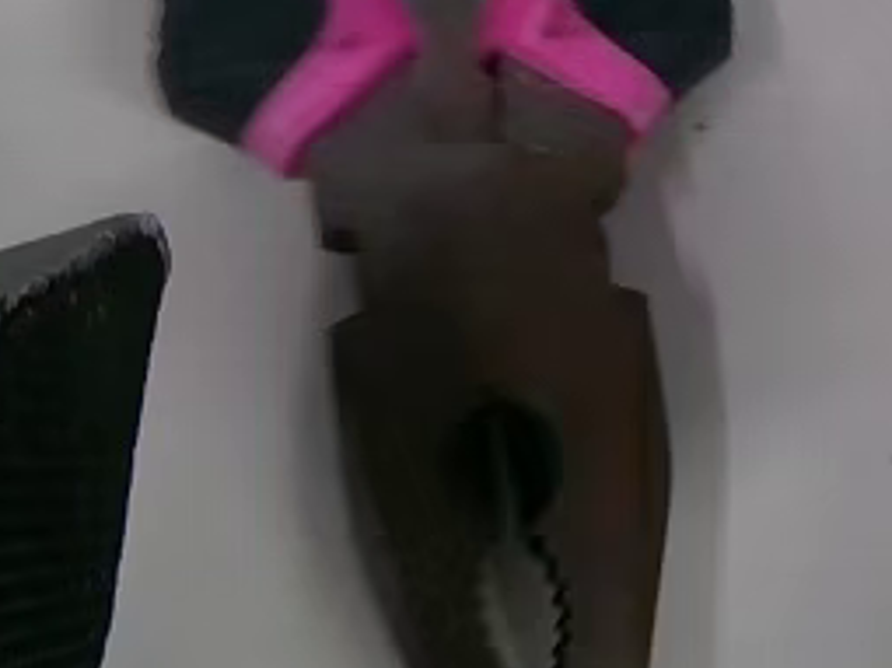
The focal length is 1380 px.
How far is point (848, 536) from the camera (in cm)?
12.2
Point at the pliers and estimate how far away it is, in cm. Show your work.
Position in the image: (501, 431)
Endpoints: (159, 78), (730, 27)
Size in the image = sqrt((730 - 159)^2 + (78 - 27)^2) = 573 px
Actual size ≈ 4.9 cm
Depth = focal length * actual size / size in the image = 1380 * 4.9 / 573 = 11.8 cm
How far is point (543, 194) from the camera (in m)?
0.120
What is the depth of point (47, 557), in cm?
7.6
